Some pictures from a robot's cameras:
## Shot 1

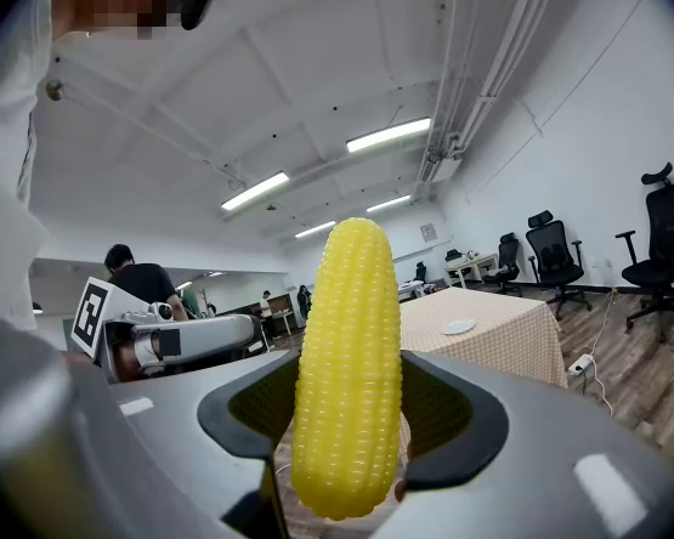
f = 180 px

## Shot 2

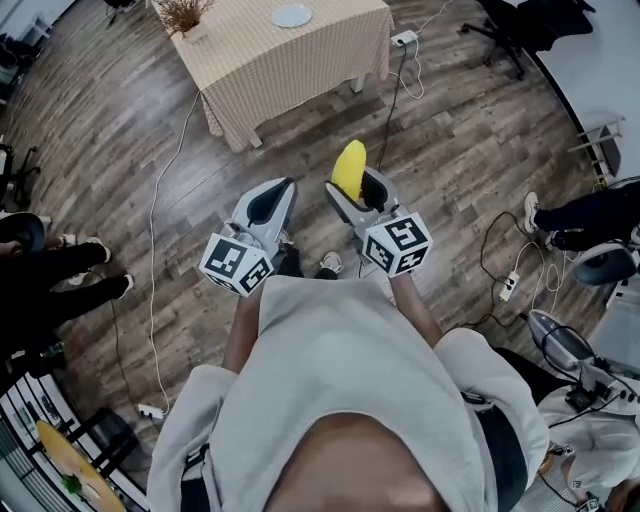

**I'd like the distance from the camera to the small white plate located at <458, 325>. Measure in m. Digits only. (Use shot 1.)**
0.70

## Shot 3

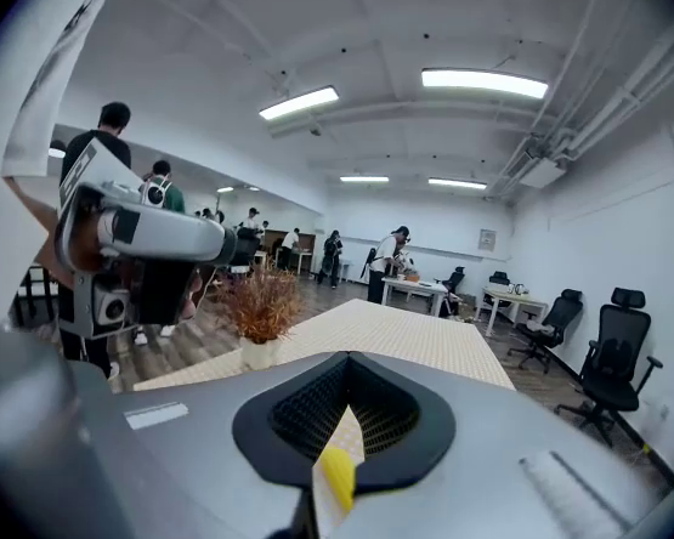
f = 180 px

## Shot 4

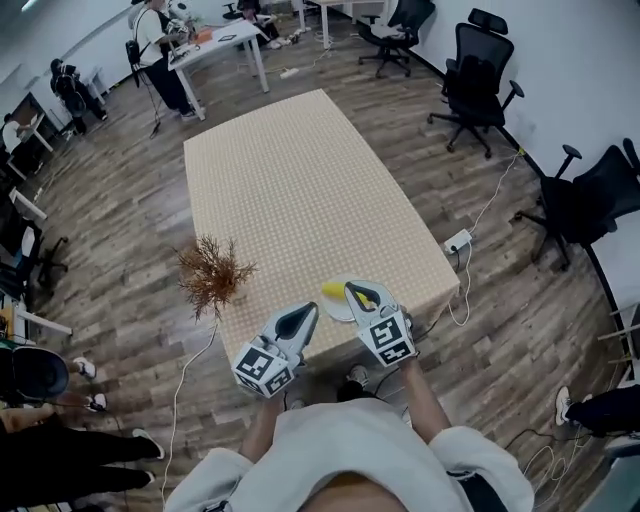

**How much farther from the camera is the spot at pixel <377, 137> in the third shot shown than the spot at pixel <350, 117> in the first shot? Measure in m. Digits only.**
0.68

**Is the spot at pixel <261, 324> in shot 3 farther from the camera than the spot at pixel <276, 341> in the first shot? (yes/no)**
No.

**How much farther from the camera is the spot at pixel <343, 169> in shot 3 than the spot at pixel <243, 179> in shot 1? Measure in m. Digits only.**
1.21

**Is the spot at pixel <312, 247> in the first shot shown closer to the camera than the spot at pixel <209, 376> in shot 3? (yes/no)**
No.

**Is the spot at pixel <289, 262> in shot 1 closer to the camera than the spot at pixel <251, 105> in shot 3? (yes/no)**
No.

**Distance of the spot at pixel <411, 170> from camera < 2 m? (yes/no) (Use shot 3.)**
No.

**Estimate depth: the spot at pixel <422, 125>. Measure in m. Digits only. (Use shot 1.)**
1.89

